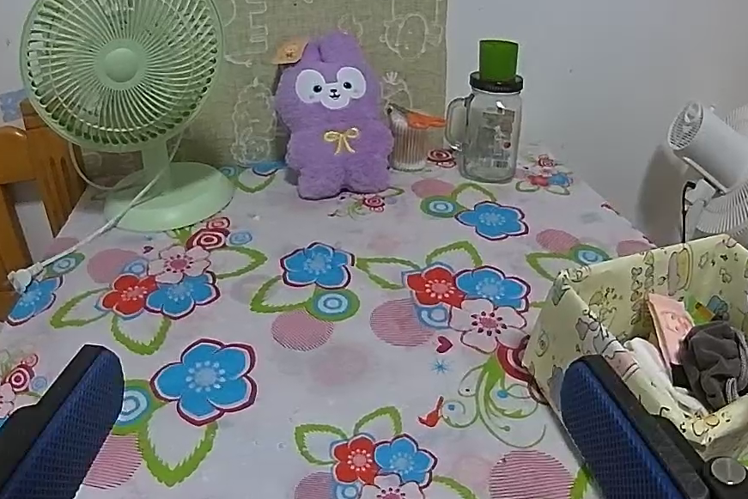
Width of the purple plush toy please. Roughly is fine. Use a full sentence.
The purple plush toy is approximately 13 cm in width.
How far apart, point to point, are the green desk fan at 120,50 and the purple plush toy at 331,108? Roughly is fine. Use a full sentence.
Going straight from the green desk fan at 120,50 to the purple plush toy at 331,108 covers 28 cm.
In terms of distance to the camera, which is greater: the green lid or the green desk fan? Use a full sentence.
Of the green lid and the green desk fan, the more remote from the camera is the green lid.
What's the distance from my viewpoint to the purple plush toy? Roughly is fine. Use a full sentence.
Along the camera's viewing axis, the purple plush toy is 65 cm out.
